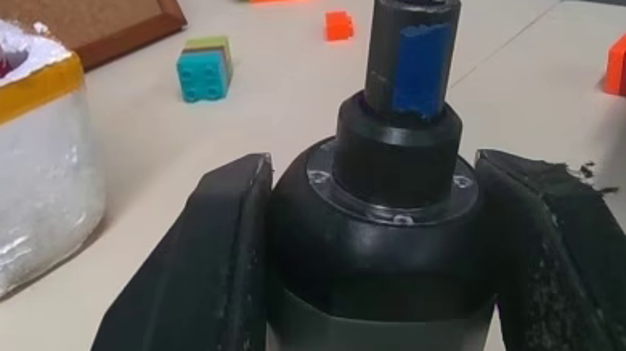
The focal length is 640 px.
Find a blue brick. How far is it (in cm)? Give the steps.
Position in the image: (203, 74)
Endpoints: (200, 50), (206, 99)
Size in the image = √((206 − 200)² + (99 − 50)²) = 49 px
Real size ≈ 3.6 cm
Depth = focal length × real size / size in the image = 640 × 3.6 / 49 = 47.0 cm
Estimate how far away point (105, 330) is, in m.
0.064
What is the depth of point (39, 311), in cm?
28.8
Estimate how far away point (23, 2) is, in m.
0.506
